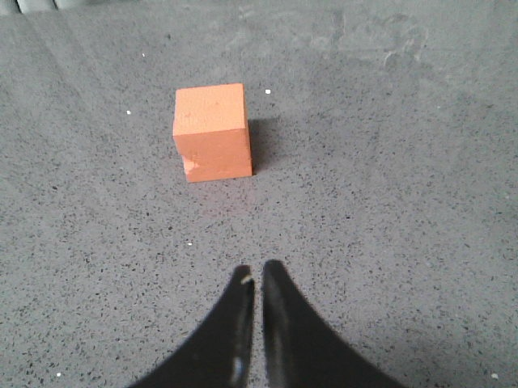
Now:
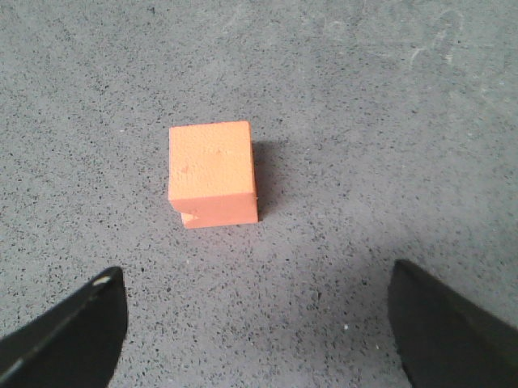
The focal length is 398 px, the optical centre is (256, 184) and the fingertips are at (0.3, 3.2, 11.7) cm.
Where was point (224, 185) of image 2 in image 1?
[220, 124]
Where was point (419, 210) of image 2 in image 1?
[396, 162]
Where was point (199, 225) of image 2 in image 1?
[200, 177]
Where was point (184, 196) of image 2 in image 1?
[186, 132]
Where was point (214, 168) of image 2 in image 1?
[213, 113]
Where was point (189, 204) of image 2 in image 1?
[190, 142]
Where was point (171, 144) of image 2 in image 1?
[177, 101]
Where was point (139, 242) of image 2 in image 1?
[146, 193]
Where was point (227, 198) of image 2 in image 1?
[222, 135]
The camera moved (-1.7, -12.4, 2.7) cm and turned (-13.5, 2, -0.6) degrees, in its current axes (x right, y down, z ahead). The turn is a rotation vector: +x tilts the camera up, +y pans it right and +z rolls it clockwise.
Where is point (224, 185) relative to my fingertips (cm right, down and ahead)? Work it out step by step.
Same point in image 1: (220, 124)
Lens distortion: small
Corrected for the turn = (220, 124) rotated by (13.5, -2, 0.6) degrees = (204, 22)
Shift in y = 22 - 185 = -163 px
Pixels from centre = 22 - 184 = -162 px
Depth = (focal length * move down - pixels from centre * move ahead) / shift = (398 * (-12.4) - (-162) * 2.7) / (-163) = (-4935.2 - (-437.4)) / (-163) = -4497.8 / (-163) = 27.6 cm
Right of the camera = (x - centre x) * depth / focal length = (224 - 256) * 27.6 / 398 = -2.2 cm
Down from the camera = (y - centre y) * depth / focal length = (185 - 184) * 27.6 / 398 = 0.1 cm
Offset = (right, down, depth) - fingertips = (-2.2, 0.1, 27.6) - (0.3, 3.2, 11.7) = (-2.5, -3.1, 15.9) cm
Between the fingers? no
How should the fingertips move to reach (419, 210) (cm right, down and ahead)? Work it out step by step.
Same point in image 1: (396, 162)
Lens distortion: small
Corrected for the turn = (396, 162) rotated by (13.5, -2, 0.6) degrees = (387, 67)
Shift in y = 67 - 210 = -143 px
Pixels from centre = 67 - 184 = -117 px
Depth = (focal length * move down - pixels from centre * move ahead) / shift = (398 * (-12.4) - (-117) * 2.7) / (-143) = (-4935.2 - (-315.9)) / (-143) = -4619.3 / (-143) = 32.3 cm
Right of the camera = (x - centre x) * depth / focal length = (419 - 256) * 32.3 / 398 = 13.2 cm
Down from the camera = (y - centre y) * depth / focal length = (210 - 184) * 32.3 / 398 = 2.1 cm
Offset = (right, down, depth) - fingertips = (13.2, 2.1, 32.3) - (0.3, 3.2, 11.7) = (12.9, -1.1, 20.6) cm
Between the fingers? no
